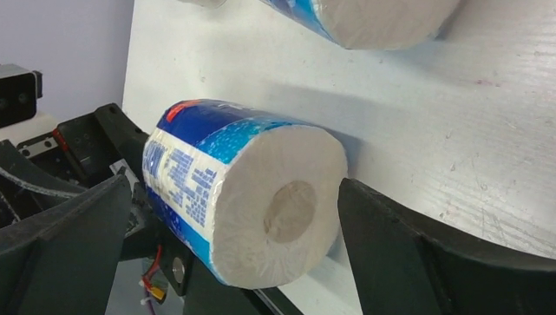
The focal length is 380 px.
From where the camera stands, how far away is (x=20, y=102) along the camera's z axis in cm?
27.1

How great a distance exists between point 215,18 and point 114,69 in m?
0.356

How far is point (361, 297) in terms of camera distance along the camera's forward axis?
0.420ft

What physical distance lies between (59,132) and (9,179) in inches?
2.60

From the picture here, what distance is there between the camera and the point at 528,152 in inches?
7.12

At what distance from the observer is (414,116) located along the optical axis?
0.733 feet

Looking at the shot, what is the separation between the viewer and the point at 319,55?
0.280m

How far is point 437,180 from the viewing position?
214mm

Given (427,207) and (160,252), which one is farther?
(160,252)

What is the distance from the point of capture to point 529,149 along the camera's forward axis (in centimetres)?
18.0

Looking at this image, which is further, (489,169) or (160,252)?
(160,252)

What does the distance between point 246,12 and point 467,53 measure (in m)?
0.214

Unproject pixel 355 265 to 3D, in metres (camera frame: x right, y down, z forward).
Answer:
(0.026, 0.037, 0.134)

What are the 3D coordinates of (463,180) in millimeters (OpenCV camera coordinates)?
(95, 12, 203)

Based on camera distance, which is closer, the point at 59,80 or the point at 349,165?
the point at 349,165

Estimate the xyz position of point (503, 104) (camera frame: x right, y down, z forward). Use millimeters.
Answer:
(107, -25, 188)

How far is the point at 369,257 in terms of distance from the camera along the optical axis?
11.9 cm

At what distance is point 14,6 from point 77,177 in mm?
441

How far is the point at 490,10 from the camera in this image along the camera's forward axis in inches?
7.50

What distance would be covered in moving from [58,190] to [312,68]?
0.197m

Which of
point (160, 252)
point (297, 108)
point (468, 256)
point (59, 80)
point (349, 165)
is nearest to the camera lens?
point (468, 256)

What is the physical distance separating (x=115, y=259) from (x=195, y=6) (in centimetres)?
37.3

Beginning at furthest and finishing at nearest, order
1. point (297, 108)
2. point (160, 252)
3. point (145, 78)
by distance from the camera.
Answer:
point (145, 78) → point (160, 252) → point (297, 108)
